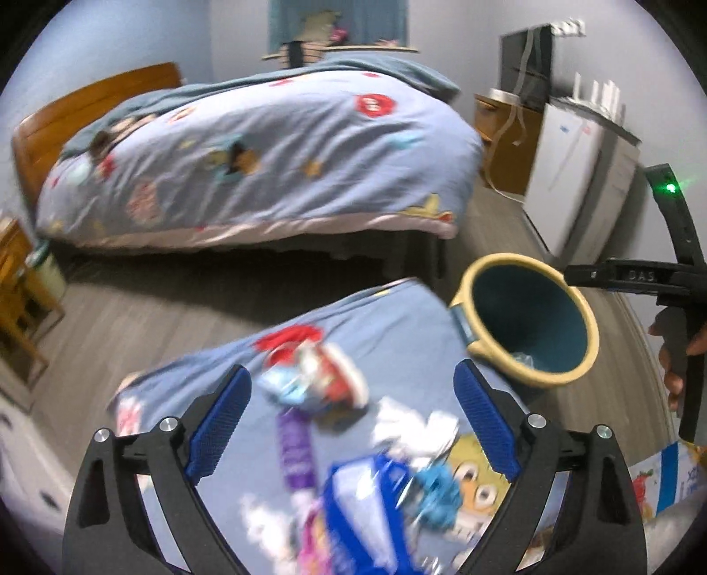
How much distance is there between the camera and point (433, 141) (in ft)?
1.21

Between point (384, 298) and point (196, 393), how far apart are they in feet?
0.98

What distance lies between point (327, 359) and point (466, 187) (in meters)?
0.32

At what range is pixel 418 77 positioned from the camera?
0.51 meters

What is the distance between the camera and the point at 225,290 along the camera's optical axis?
29.64 inches

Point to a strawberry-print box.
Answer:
(663, 482)

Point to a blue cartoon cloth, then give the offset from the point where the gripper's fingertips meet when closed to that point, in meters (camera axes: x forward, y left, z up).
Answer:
[389,336], offset (0.230, -0.048, -0.025)

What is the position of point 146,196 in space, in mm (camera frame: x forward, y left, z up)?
(560, 576, 267)

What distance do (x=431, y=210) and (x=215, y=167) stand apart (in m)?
0.47

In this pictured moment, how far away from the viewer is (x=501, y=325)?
52.5 centimetres

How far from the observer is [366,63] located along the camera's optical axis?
19.89 inches

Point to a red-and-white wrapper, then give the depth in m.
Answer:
[318,376], 0.256 m

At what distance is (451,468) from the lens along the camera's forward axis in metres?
0.24

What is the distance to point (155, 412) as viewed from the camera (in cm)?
26.1

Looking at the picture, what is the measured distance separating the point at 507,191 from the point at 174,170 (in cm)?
151.1

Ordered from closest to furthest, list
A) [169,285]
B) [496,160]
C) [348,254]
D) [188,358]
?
[188,358] < [348,254] < [169,285] < [496,160]

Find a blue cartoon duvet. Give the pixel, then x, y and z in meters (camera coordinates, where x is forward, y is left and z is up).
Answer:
(265, 155), at (0.484, 0.179, 0.278)

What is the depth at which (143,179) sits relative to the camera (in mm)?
541

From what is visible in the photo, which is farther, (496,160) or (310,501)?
(496,160)

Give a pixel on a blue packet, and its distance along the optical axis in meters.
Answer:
(367, 500), 0.180 meters

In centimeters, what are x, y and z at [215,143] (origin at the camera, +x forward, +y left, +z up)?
(48.7, 31.1, 33.4)

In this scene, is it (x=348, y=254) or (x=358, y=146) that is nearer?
(x=358, y=146)
